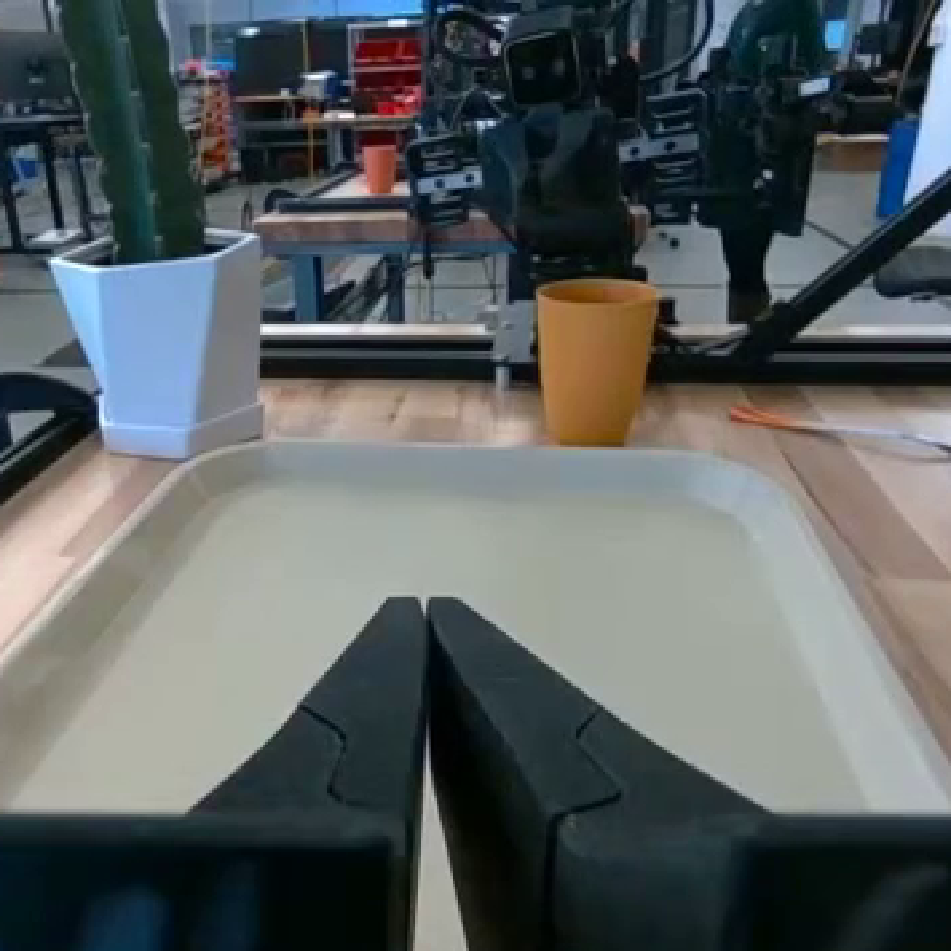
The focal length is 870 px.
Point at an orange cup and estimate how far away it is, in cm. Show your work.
Location: (593, 309)
Opposite edges: (539, 362), (646, 362)
Size in pixels = 646 - 539 = 107 px
Real size ~ 7.0 cm
Distance from the camera = focal length * real size / size in pixels = 870 * 7.0 / 107 = 56.9 cm
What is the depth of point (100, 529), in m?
0.526
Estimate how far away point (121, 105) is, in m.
0.556
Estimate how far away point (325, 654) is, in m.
0.396
